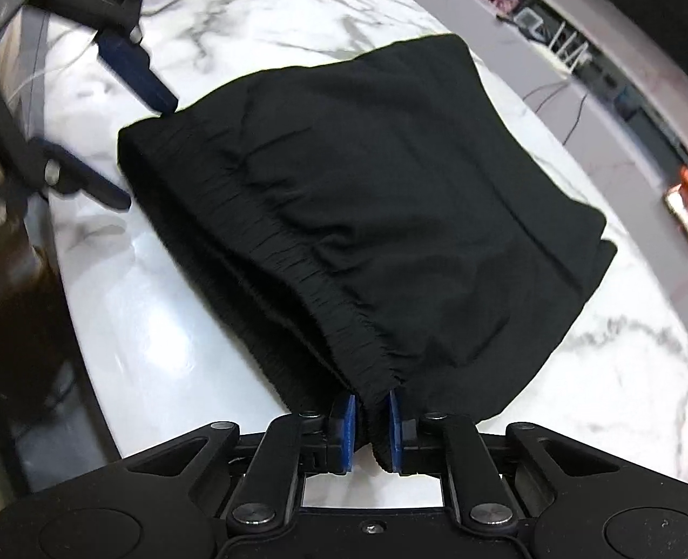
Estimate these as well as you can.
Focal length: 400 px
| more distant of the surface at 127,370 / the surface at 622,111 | surface at 622,111 |
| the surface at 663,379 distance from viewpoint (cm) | 32 |
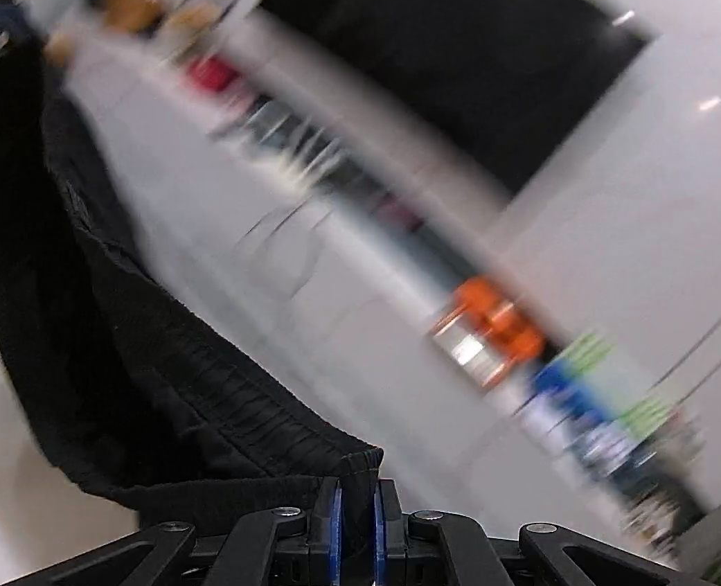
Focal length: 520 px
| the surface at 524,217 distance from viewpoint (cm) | 146 |
